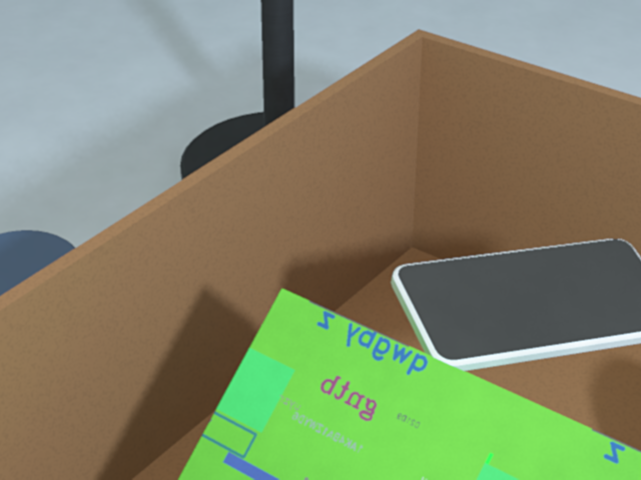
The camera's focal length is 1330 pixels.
Question: Could you estimate how far the phone at x=534, y=303 is from the camera?
Answer: 683 mm

Question: Has the point at x=135, y=4 got more than 3000 mm of space between it and the camera?
Answer: no

Question: What depth would a depth sensor at the camera report for the point at x=281, y=98?
Answer: 999 mm

Question: Please report the distance between the lens and the point at x=542, y=431.
Answer: 585 mm

Question: Check: the point at x=496, y=371 nearer than 2000 mm to camera?
Answer: yes

Question: Can you tell how far the point at x=354, y=429 is from the camera?
Answer: 618 mm

Question: Looking at this photo, what's the depth of the point at x=276, y=411?
Answer: 637 mm

Question: How far would I have to move to get from the phone at x=534, y=303 to the point at x=496, y=371 in a straight line?
Answer: 170 mm

